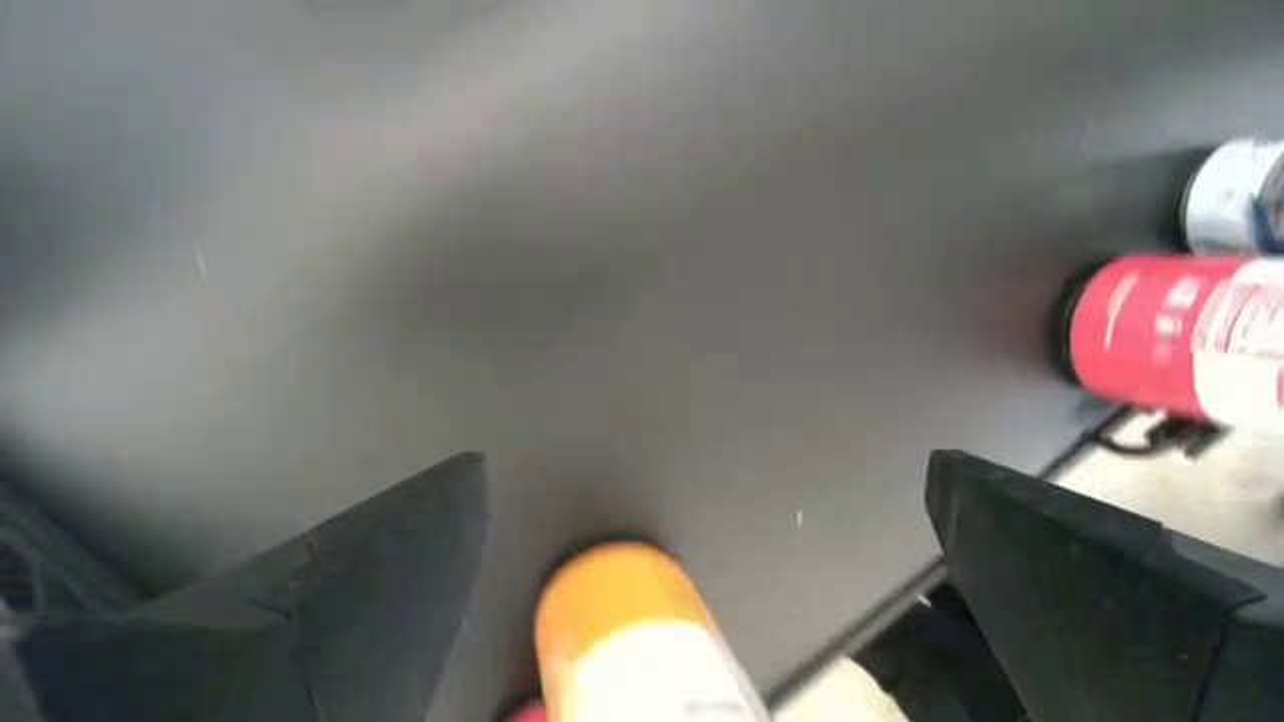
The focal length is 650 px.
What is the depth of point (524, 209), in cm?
22.9
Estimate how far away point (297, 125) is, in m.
0.205
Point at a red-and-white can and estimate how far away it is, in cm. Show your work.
Position in the image: (1170, 333)
Endpoints: (1171, 257), (1171, 412)
Size in pixels = 412 - 257 = 155 px
Real size ≈ 6.3 cm
Depth = focal length × real size / size in pixels = 650 × 6.3 / 155 = 26.4 cm
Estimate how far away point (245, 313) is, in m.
0.216
